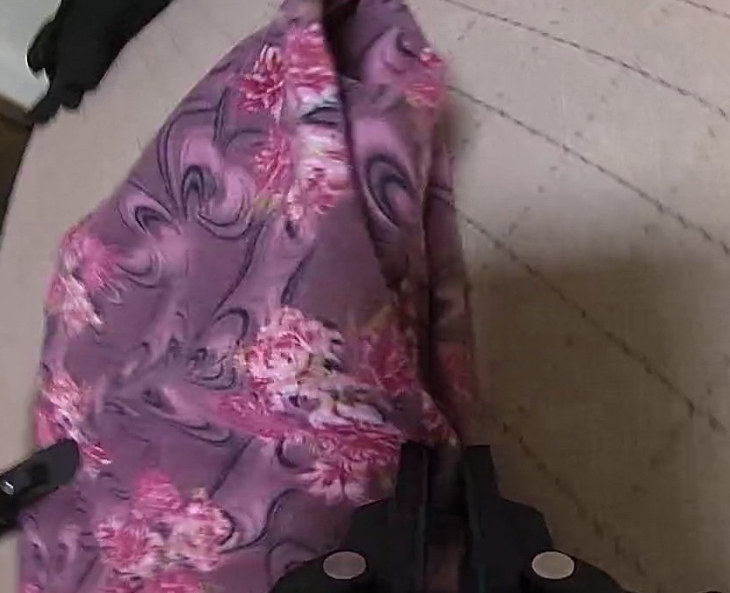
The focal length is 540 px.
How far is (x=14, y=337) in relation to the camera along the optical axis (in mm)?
552

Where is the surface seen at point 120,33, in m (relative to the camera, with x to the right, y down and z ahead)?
(-0.339, -0.355, 0.626)

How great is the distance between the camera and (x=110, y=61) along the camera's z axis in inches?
25.76

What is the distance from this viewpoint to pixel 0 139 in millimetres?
1098

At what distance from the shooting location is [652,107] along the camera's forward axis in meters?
0.16

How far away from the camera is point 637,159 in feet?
0.53

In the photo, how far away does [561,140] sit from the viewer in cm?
18.1

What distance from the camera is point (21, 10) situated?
984 mm

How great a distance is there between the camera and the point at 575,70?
0.19 m

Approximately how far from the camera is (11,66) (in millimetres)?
1082
